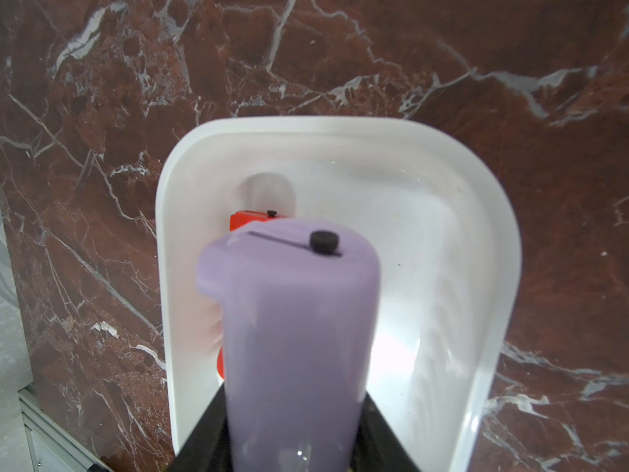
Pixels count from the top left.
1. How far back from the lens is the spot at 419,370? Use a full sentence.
The distance between the camera and the spot at 419,370 comes out to 17 centimeters.
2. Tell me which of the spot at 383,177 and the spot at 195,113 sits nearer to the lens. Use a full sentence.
Checking the spot at 383,177 against the spot at 195,113, the one with less depth is the spot at 383,177.
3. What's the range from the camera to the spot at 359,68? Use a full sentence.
The spot at 359,68 sits 15 centimeters from the camera.
